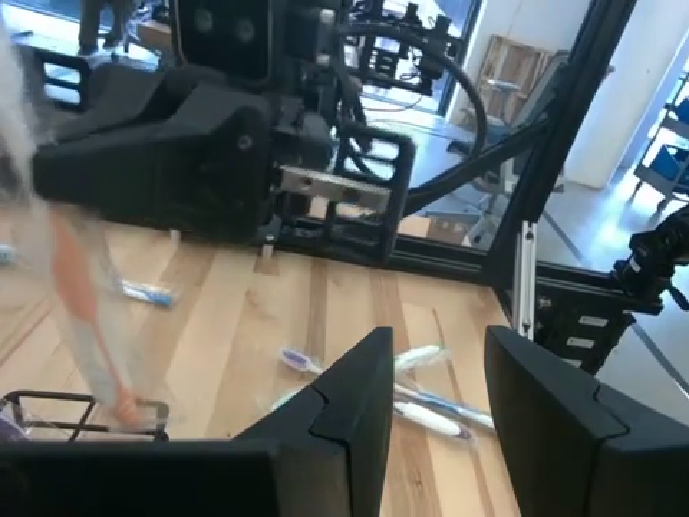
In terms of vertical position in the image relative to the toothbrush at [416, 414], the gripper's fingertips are further up.
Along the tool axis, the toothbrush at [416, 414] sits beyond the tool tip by 9 inches.
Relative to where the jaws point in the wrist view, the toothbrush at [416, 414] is 8 inches down.
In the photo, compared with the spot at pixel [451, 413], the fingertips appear higher.
